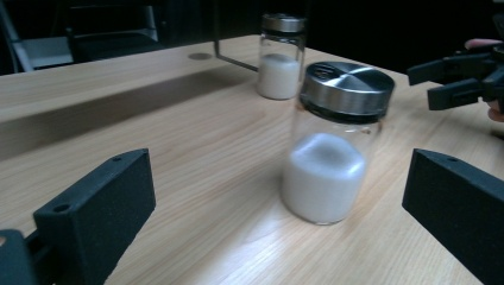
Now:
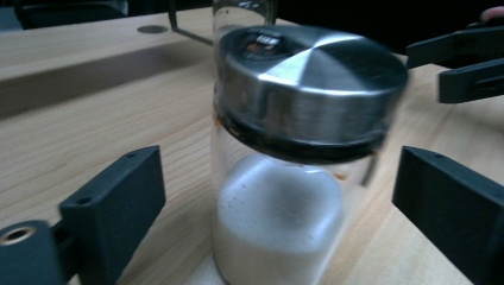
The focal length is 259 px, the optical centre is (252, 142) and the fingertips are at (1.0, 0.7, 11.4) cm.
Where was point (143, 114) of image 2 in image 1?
[212, 118]
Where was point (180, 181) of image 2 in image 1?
[249, 160]
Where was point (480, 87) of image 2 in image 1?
[456, 98]
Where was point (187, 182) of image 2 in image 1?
[254, 161]
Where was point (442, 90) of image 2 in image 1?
[430, 101]
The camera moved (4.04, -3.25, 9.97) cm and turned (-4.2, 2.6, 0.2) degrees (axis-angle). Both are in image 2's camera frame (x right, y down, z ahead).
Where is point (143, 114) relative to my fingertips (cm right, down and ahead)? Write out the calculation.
Match in image 1: (212, 118)
Lens distortion: small
With the camera's turn undone = (212, 118) rotated by (4.2, -2.6, -0.2) degrees = (199, 99)
Disparity in x = 199 - 143 = 56 px
Pixels from centre = 199 - 252 = -53 px
Depth = (focal length * move right - pixels from centre * move ahead) / disparity = (259 * 4.04 - (-53) * 9.97) / 56 = (1046.36 - (-528.41)) / 56 = 1574.77 / 56 = 28.1 cm
Right of the camera = (x - centre x) * depth / focal length = (143 - 252) * 28.1 / 259 = -11.8 cm
Down from the camera = (y - centre y) * depth / focal length = (114 - 142) * 28.1 / 259 = -3.0 cm
Offset = (right, down, depth) - fingertips = (-11.8, -3.0, 28.1) - (1.0, 0.7, 11.4) = (-12.8, -3.7, 16.7) cm
Would the fingertips close on that exact spot? no
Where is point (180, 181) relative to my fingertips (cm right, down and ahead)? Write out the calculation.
Match in image 1: (249, 160)
Lens distortion: small
With the camera's turn undone = (249, 160) rotated by (4.2, -2.6, -0.2) degrees = (237, 141)
Disparity in x = 237 - 180 = 57 px
Pixels from centre = 237 - 252 = -15 px
Depth = (focal length * move right - pixels from centre * move ahead) / disparity = (259 * 4.04 - (-15) * 9.97) / 57 = (1046.36 - (-149.55)) / 57 = 1195.91 / 57 = 21.0 cm
Right of the camera = (x - centre x) * depth / focal length = (180 - 252) * 21.0 / 259 = -5.8 cm
Down from the camera = (y - centre y) * depth / focal length = (181 - 142) * 21.0 / 259 = 3.2 cm
Offset = (right, down, depth) - fingertips = (-5.8, 3.2, 21.0) - (1.0, 0.7, 11.4) = (-6.8, 2.5, 9.6) cm
Would the fingertips close on that exact spot? no
